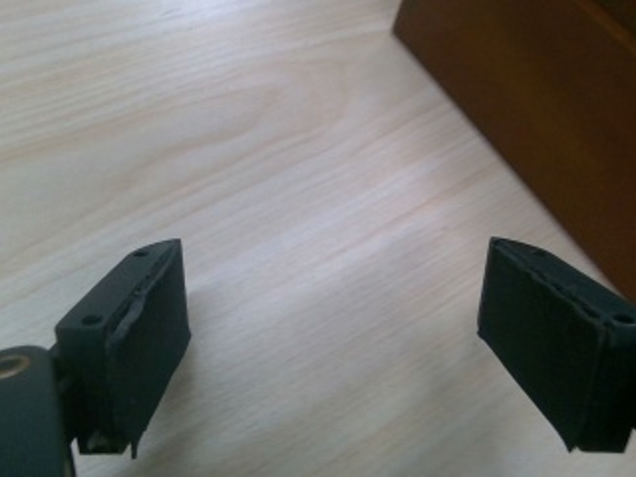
Operator: From the camera, how far is point x=619, y=394? No need to be exact.
Robot: 3 inches
Operator: Give me the range from the camera to point x=573, y=320. No need to be exact.
Robot: 3 inches
Operator: Point x=466, y=436 — depth? No need to be exact.
Robot: 4 inches
Operator: What distance is there between point x=104, y=400 and point x=619, y=394? No need to be exact.
Robot: 3 inches
Operator: Which one is more in the foreground, point x=104, y=400 or point x=235, y=163?
Robot: Point x=104, y=400
Operator: Is point x=114, y=386 less than 4 inches from the camera?
Robot: Yes
